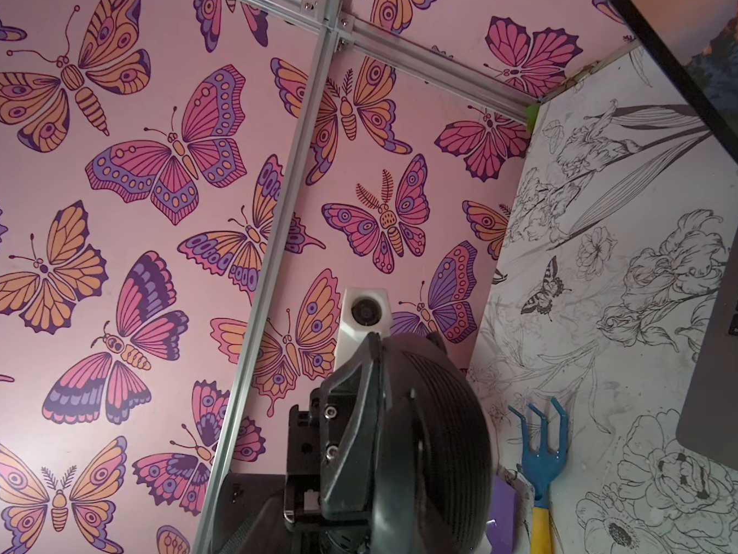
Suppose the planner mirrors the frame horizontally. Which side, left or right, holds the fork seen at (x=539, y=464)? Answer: left
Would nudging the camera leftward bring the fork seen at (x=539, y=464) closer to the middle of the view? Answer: no
